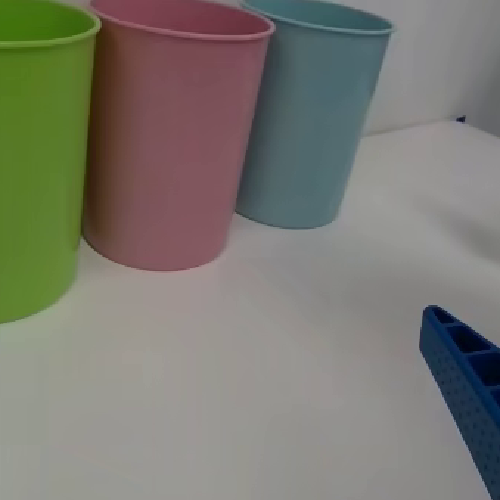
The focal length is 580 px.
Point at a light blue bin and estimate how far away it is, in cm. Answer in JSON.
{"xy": [317, 84], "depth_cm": 57.4}
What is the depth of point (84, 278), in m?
0.52
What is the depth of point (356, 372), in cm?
44.8
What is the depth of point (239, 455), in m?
0.37
